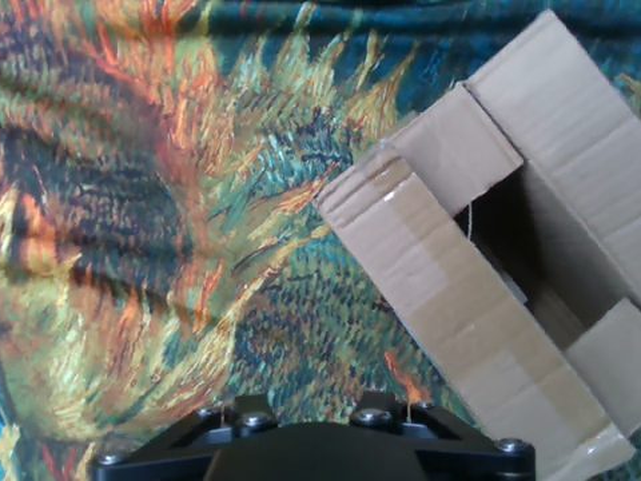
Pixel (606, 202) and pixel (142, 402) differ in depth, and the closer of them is pixel (606, 202).
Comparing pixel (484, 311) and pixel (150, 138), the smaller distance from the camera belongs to pixel (484, 311).
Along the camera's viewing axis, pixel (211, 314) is 19 inches out.
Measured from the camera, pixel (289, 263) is 19 inches away.
